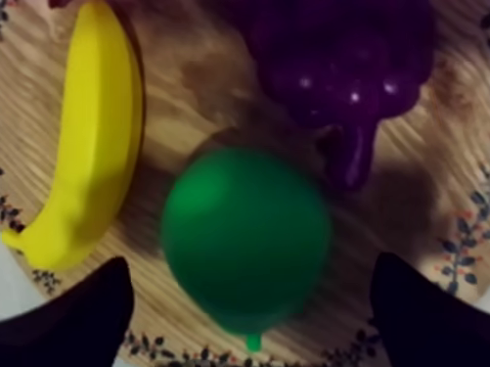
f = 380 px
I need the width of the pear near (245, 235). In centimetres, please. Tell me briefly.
In reality, the pear near (245, 235) is 6.0 cm wide.
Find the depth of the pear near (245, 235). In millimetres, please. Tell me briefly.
The pear near (245, 235) lies at roughly 121 mm from the camera.
